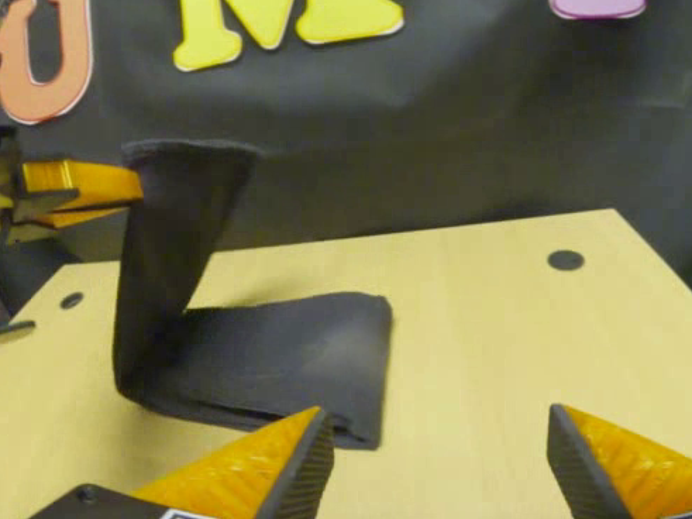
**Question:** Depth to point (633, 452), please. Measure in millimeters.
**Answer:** 97 mm

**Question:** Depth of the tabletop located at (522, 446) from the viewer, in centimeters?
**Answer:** 34.7 cm

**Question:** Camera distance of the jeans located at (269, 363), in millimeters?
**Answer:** 476 mm

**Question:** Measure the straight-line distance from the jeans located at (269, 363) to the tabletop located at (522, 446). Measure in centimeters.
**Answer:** 27.2 cm

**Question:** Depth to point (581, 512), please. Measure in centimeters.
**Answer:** 9.6 cm

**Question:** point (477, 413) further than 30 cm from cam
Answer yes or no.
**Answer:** yes

